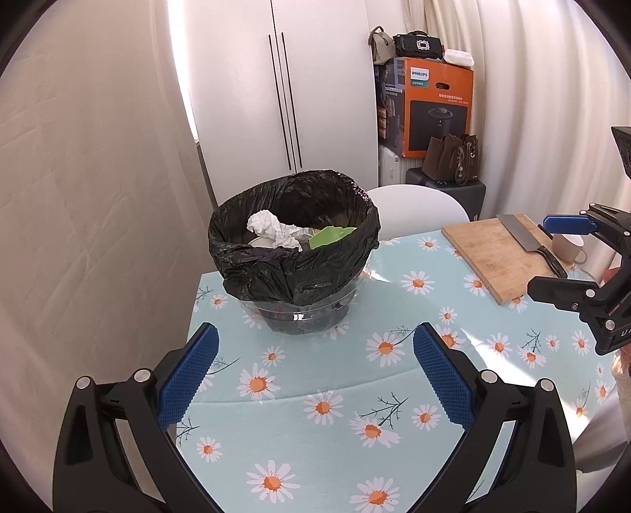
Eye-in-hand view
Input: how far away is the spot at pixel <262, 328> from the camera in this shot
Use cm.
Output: It's roughly 40.3 centimeters from the lens.
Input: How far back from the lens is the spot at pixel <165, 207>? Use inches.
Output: Roughly 28.9 inches from the viewpoint.
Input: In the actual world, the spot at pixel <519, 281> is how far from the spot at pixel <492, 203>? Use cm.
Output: It's about 86.4 centimeters.
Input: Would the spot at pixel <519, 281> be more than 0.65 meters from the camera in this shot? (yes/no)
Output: no
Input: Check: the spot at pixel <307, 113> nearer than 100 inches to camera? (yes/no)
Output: yes
